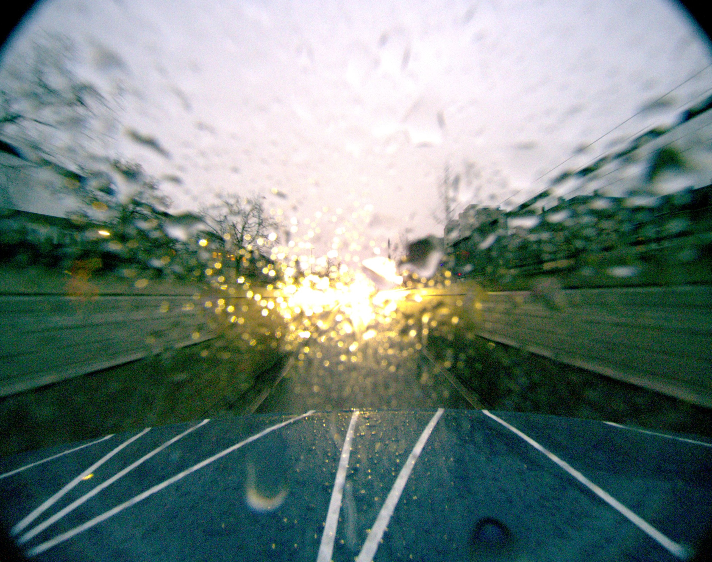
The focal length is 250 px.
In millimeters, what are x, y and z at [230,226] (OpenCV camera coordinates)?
(-19120, -8547, 37586)

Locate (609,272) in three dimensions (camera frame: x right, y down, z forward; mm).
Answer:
(39297, -1773, 39053)

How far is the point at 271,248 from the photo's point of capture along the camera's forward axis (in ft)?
142

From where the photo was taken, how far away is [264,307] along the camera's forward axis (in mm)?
7108

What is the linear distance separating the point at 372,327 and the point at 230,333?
5.45 m

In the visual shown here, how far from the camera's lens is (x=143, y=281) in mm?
14397

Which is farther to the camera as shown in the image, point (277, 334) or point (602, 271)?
point (602, 271)

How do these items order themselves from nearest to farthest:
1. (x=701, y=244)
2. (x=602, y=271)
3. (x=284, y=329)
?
(x=284, y=329), (x=701, y=244), (x=602, y=271)

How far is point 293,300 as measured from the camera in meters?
10.2

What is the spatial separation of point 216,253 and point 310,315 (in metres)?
8.51

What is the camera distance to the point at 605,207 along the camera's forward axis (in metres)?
44.8

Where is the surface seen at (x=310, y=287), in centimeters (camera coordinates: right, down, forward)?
(-279, 25, 1492)

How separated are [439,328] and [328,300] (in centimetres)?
1532

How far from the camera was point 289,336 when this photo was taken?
8102 mm

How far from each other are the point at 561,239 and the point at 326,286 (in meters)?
46.4

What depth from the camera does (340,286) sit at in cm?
3742

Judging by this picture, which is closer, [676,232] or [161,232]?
[676,232]

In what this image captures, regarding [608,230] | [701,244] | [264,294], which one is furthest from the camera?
[608,230]

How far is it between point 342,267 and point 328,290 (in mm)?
14642

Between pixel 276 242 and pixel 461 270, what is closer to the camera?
pixel 461 270

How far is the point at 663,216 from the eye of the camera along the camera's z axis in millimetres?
29458

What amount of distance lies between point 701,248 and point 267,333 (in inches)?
1784

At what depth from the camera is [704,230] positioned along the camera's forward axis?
27066 mm
